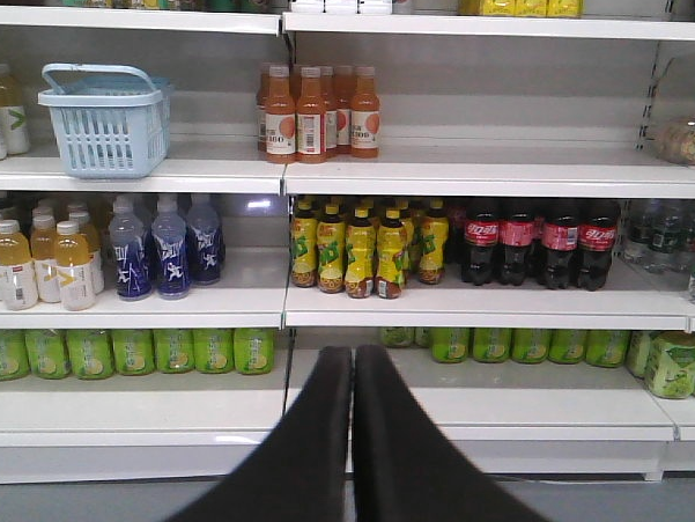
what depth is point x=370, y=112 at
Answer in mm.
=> About 1249 mm
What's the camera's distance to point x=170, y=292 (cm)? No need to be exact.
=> About 126 cm
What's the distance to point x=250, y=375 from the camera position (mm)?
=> About 1448 mm
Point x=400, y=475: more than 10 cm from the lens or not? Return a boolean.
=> False
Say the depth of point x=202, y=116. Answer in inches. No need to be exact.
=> About 55 in
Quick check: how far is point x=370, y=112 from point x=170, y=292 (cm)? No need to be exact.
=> About 59 cm
